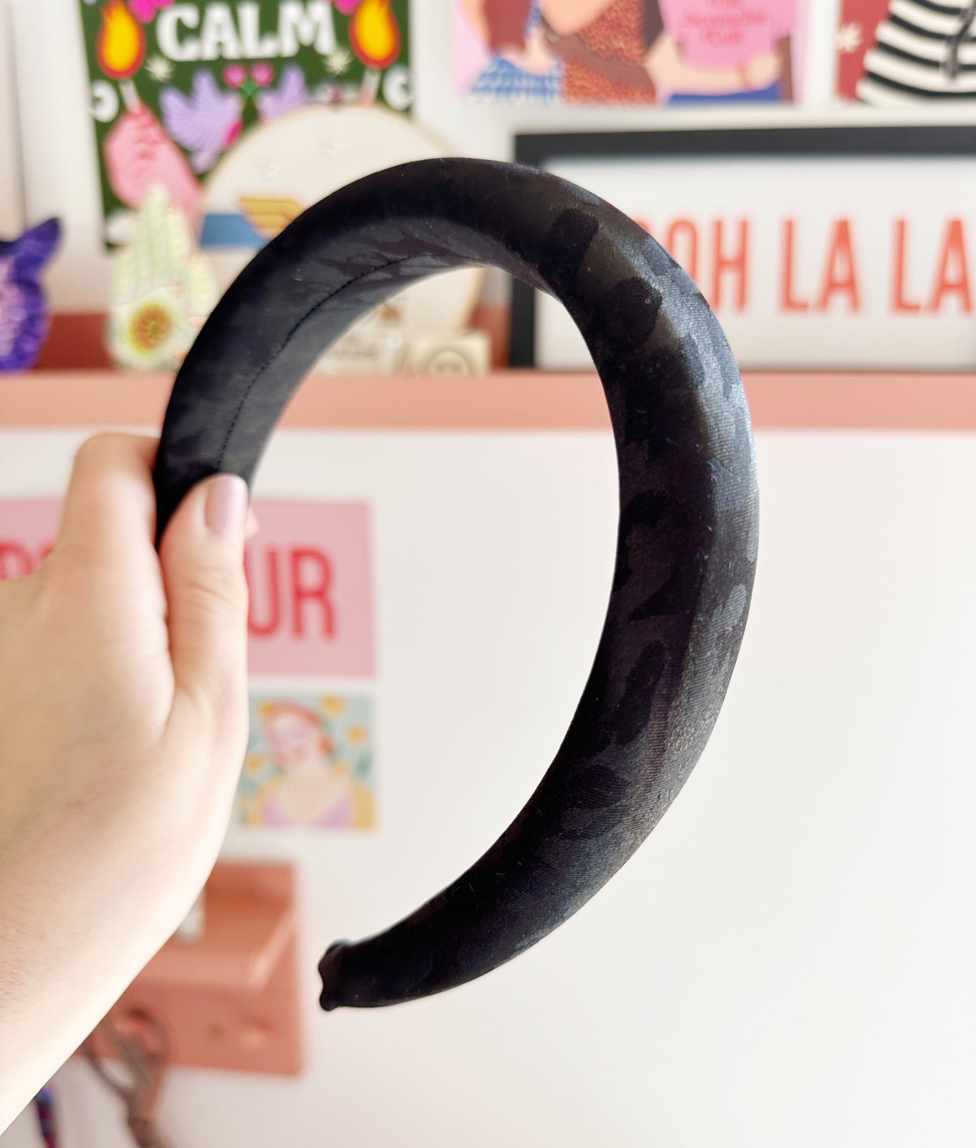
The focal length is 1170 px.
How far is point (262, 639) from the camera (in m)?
0.705
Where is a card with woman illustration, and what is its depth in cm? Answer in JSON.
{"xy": [309, 762], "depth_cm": 72.6}
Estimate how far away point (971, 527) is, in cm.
62.5
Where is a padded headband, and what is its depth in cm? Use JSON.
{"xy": [655, 515], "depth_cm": 27.8}
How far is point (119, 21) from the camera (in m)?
0.629
